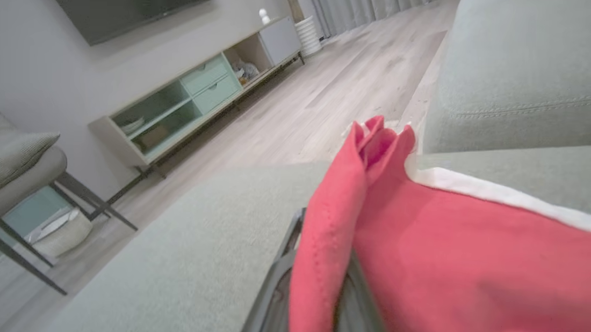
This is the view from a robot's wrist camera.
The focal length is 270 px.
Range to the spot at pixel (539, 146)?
Depth: 0.322m.
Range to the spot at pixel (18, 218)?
Depth: 1.649m.
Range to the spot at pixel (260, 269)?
Depth: 0.230m.
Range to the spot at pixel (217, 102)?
Depth: 2.144m.
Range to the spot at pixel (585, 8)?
Depth: 0.405m.
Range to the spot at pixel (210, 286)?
Depth: 0.243m.
